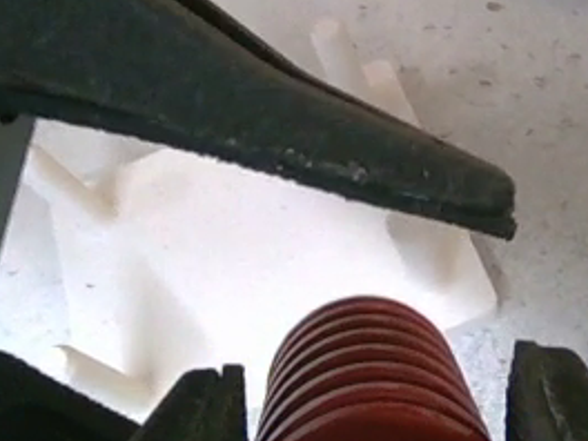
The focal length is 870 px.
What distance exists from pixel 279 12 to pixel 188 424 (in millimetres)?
346

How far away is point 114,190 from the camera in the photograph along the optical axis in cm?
38.9

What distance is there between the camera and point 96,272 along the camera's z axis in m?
0.37

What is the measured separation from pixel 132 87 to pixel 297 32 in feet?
1.04

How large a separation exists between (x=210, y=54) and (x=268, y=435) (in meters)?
0.04

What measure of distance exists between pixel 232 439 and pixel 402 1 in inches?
12.91

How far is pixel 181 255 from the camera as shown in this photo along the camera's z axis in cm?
35.9

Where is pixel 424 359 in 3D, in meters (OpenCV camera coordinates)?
(0.015, 0.016, 0.103)

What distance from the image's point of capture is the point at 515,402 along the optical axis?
0.09 metres

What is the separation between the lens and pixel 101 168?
15.61 inches

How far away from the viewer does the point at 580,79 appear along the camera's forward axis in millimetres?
351

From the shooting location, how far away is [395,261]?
343 millimetres

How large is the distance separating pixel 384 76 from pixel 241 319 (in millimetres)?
119

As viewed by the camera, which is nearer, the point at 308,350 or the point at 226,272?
the point at 308,350

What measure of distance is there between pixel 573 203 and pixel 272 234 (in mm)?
120

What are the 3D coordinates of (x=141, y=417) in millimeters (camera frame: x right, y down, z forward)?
(-56, 72, 337)

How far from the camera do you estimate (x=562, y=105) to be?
34.9 cm

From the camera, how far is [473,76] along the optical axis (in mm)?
365

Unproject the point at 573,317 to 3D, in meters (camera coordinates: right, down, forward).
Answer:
(0.102, 0.035, 0.317)
